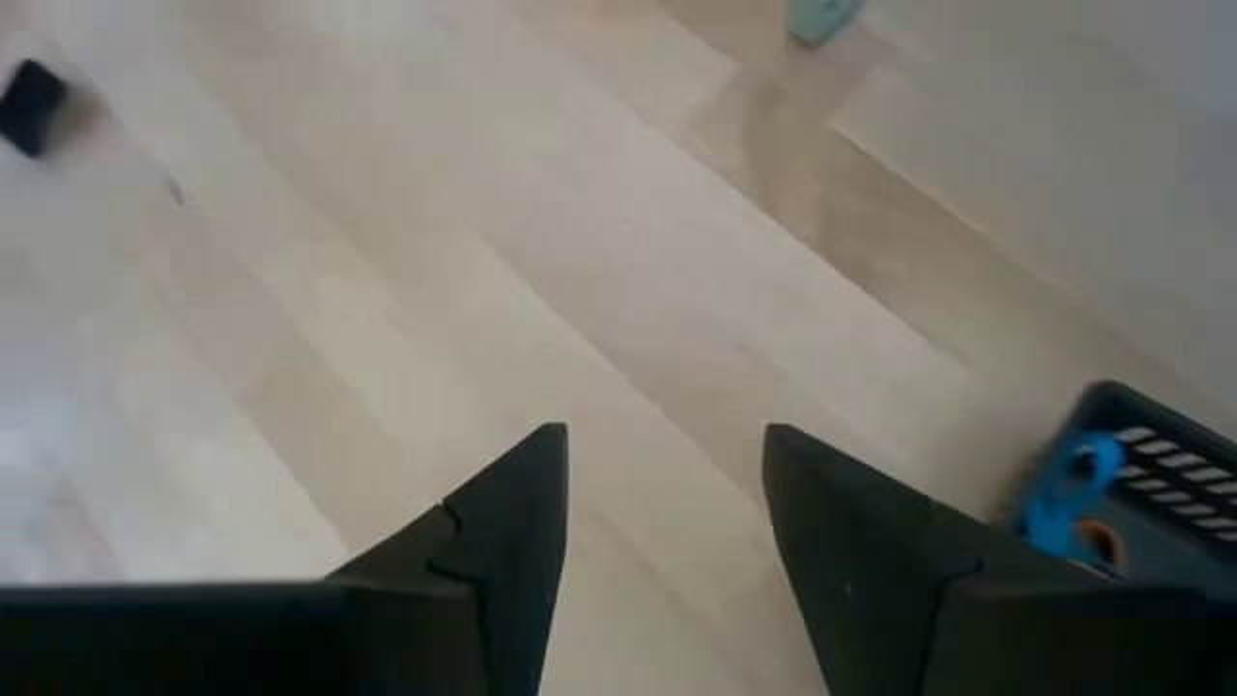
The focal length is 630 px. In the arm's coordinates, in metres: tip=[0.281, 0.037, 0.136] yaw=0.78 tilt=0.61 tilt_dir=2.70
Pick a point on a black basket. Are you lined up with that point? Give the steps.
Black basket: at (1174, 482)
Spot straight below the gripper: (729, 468)
Offset right in the image ≈ 0.141 m
Offset up in the image ≈ -0.004 m
Image right, in the arm's axes = (cos(yaw), sin(yaw)) = (cos(0.78), sin(0.78)) = (0.711, 0.703)
Image up, in the arm's axes = (-sin(yaw), cos(yaw)) = (-0.703, 0.711)
Move = offset right × image right + offset up × image up = 0.141 × (0.711, 0.703) + (-0.004) × (-0.703, 0.711) = (0.103, 0.096) m
New position = tip + move = (0.281, 0.037) + (0.103, 0.096) = (0.384, 0.133) m
Distance to move = √(0.103² + 0.096²) = 0.141 m
Lined up (within 0.02 m)? 0.141 ≥ 0.02, so no
